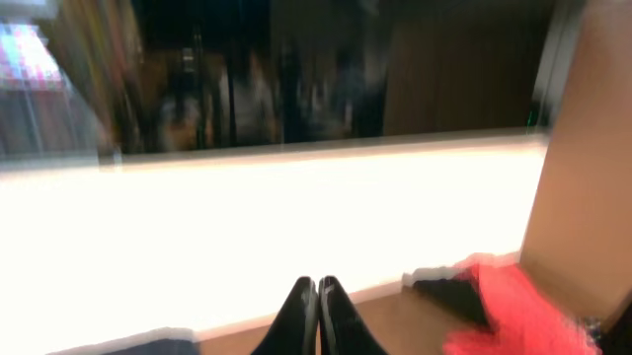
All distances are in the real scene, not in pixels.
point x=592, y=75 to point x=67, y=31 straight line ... 1154 mm
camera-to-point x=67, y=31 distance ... 507 mm
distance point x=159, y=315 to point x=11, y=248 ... 280 mm
